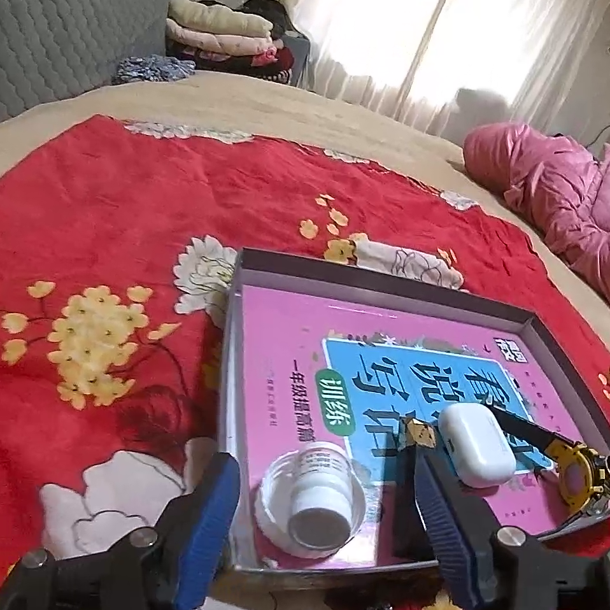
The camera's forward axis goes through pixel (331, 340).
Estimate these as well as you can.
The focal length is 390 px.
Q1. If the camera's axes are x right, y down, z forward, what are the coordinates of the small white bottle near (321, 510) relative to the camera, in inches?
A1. (-0.1, 2.2, 5.4)

